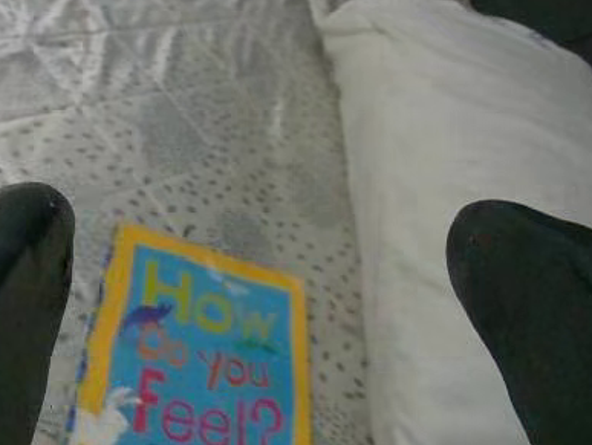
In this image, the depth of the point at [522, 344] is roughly 0.090 metres.
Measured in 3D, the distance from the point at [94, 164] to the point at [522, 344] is 0.469 metres.
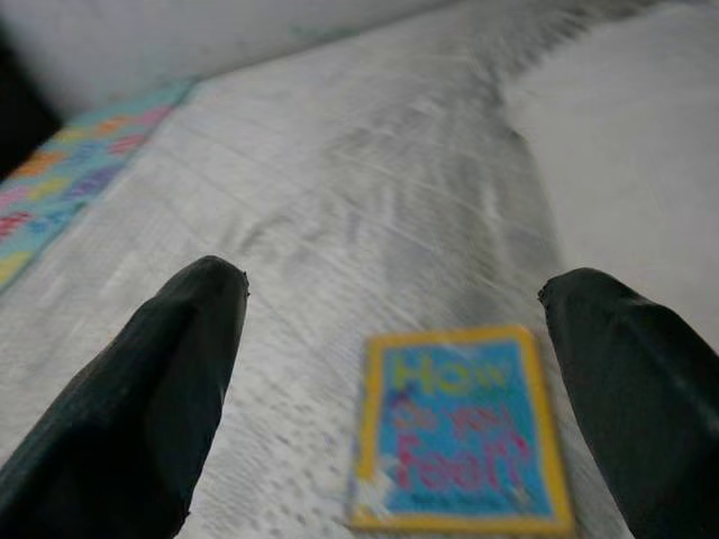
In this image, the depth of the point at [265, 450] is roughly 0.447 metres.
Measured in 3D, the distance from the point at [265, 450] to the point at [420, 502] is 0.162 metres.
